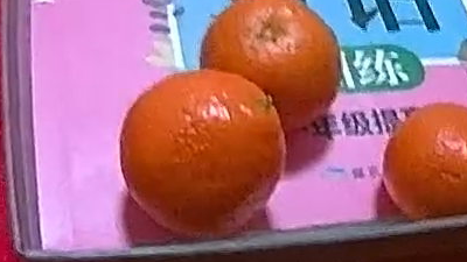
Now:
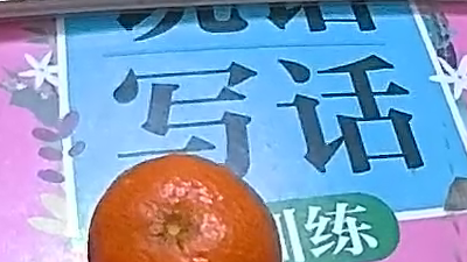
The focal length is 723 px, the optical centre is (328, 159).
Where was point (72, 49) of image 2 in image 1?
out of view
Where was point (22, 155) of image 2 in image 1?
[136, 16]
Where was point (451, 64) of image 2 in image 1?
out of view
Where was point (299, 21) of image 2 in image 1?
out of view
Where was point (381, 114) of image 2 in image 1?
out of view
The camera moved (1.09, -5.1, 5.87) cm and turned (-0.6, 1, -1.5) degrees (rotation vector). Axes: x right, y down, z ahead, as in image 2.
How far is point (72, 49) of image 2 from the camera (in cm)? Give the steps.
Same point in image 1: out of view, so can't triangulate
Estimated depth ≈ 19.2 cm
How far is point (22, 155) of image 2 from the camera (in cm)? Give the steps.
Same point in image 1: (136, 16)
Lens distortion: too large to triangulate
Estimated depth ≈ 17.1 cm
